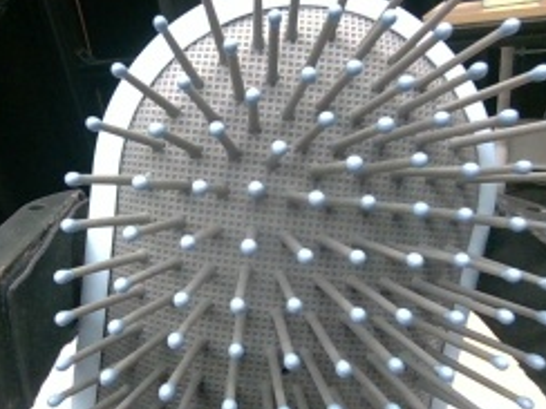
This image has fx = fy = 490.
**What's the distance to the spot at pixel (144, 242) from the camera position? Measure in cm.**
About 9.1 centimeters.

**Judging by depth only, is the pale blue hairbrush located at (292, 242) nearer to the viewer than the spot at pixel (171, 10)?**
Yes.

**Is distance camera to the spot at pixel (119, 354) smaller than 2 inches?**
No.

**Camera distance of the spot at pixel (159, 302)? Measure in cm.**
About 8.9 centimeters.

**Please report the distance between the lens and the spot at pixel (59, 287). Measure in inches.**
About 3.2 inches.

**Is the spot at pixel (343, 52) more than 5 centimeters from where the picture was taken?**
Yes.

